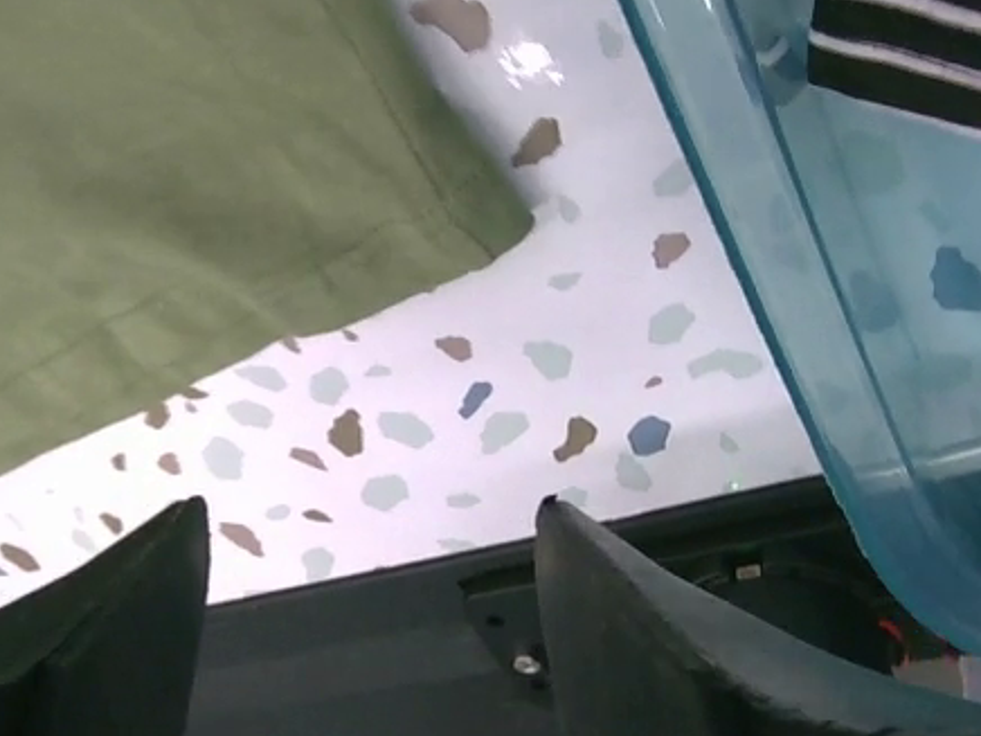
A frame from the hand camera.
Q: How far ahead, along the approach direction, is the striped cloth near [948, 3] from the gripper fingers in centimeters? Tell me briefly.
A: Around 7.6 cm forward.
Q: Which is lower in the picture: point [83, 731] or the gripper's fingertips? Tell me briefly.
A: Point [83, 731] is lower in the picture.
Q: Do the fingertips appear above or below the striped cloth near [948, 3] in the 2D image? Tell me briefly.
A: In the 2D image, the fingertips are below the striped cloth near [948, 3].
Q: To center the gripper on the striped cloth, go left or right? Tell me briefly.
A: I'm going with right.
